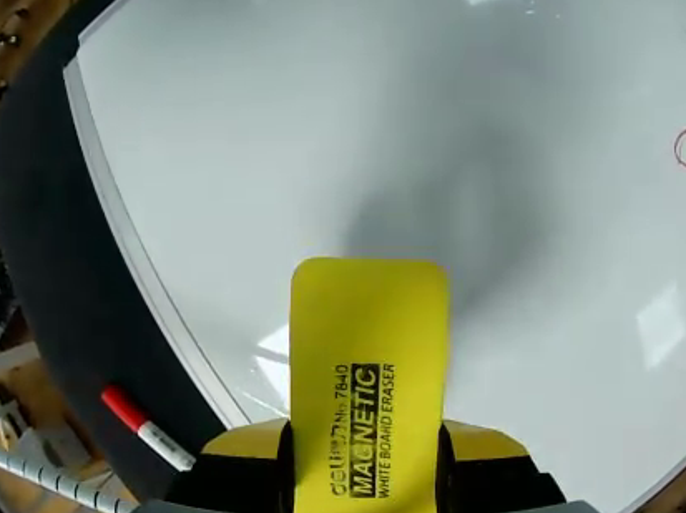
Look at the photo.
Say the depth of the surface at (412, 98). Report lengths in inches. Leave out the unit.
6.4
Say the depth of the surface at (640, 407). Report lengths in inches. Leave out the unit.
6.3
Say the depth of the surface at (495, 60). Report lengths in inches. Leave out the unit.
6.2
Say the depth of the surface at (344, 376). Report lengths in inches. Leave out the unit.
3.6
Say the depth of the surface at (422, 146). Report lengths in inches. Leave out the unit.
6.5
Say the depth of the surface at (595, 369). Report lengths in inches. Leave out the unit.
6.4
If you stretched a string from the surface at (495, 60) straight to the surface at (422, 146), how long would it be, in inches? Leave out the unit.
2.7
